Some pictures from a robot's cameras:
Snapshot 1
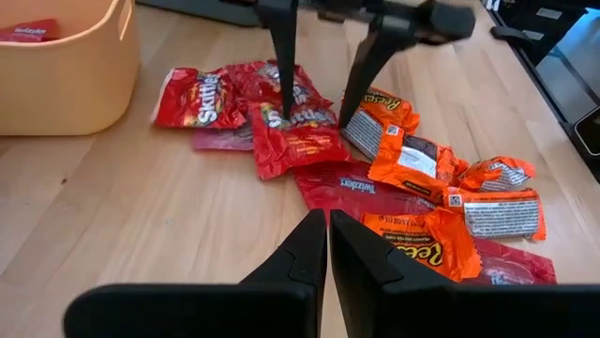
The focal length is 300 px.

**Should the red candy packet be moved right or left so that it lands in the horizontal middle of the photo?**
Right

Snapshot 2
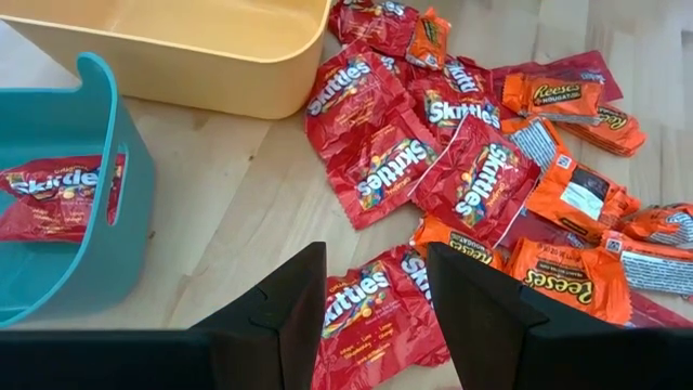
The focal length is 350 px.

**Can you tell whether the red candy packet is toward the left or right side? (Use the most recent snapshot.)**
Left

